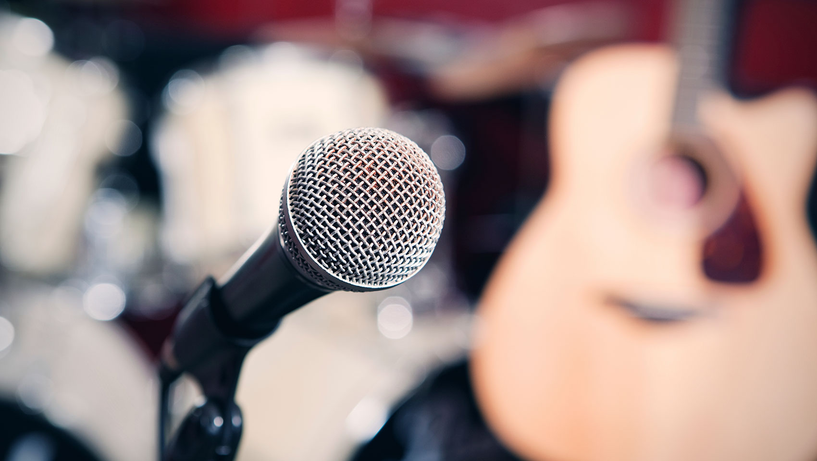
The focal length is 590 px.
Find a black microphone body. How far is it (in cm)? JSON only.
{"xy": [239, 306], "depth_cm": 21.5}
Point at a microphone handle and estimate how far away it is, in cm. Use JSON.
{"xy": [265, 288], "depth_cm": 20.3}
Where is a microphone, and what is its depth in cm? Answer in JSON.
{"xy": [321, 241], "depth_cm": 18.3}
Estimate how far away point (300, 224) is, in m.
0.184
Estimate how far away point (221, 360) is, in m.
0.233
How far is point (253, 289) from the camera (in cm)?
20.7
